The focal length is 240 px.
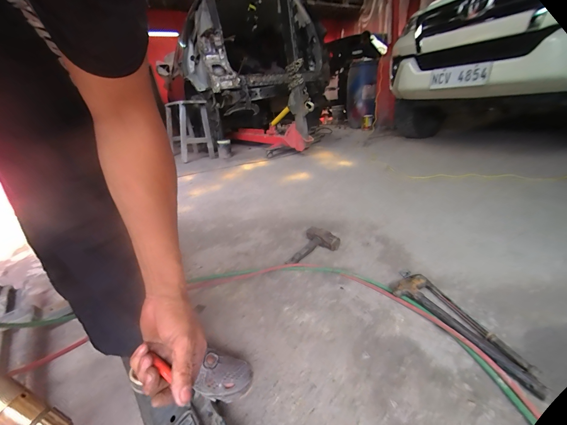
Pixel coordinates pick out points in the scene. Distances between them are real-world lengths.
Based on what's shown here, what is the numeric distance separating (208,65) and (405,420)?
9.417 feet

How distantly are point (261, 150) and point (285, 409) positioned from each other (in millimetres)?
2478

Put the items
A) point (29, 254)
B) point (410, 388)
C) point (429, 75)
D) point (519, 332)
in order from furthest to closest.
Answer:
point (429, 75), point (29, 254), point (519, 332), point (410, 388)

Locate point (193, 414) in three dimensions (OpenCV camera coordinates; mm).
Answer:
(-169, 379, 452)

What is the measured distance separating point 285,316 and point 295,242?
0.39 meters

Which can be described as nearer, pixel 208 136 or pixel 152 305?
pixel 152 305

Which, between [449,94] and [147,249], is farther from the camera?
[449,94]

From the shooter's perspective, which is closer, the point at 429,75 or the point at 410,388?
the point at 410,388

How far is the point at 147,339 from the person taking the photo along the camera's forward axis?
32.1cm

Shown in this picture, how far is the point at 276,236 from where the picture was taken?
1.13m

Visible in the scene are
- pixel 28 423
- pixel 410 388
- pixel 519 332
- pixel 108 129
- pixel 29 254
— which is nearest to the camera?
pixel 28 423

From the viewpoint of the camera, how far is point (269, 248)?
1.06 meters

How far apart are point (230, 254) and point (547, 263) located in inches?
46.99

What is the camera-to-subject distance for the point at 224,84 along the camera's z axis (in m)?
2.44

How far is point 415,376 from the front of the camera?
1.820 feet

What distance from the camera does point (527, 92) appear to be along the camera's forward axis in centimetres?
181.2

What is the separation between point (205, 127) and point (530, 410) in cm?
278.5

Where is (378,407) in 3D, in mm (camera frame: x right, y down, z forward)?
(200, 412, 509)

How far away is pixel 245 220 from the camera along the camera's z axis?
1.31 metres

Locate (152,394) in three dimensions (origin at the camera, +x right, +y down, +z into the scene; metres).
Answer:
(-0.155, 0.215, 0.284)

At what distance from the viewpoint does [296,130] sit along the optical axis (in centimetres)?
237.5

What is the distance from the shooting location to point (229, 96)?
2.48m

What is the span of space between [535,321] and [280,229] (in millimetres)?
891
